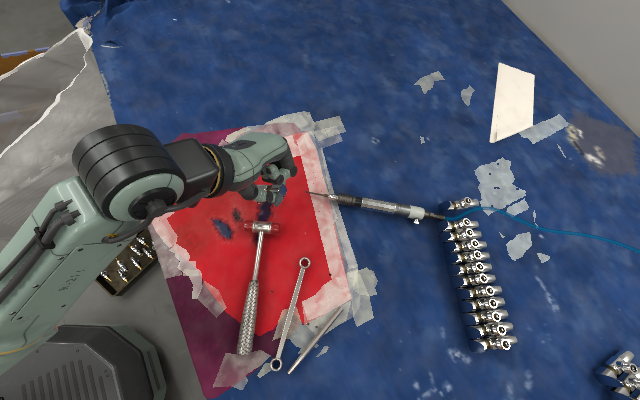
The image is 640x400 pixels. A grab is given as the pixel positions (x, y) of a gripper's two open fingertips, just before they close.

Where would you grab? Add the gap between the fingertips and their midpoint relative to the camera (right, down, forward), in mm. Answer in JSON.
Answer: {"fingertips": [[244, 282], [265, 281]], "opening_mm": 37, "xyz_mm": [-117, 148, 478]}

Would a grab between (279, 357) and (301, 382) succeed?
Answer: No

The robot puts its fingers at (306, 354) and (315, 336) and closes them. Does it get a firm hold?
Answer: No

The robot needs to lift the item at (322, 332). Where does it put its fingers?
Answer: [[317, 321], [331, 336]]

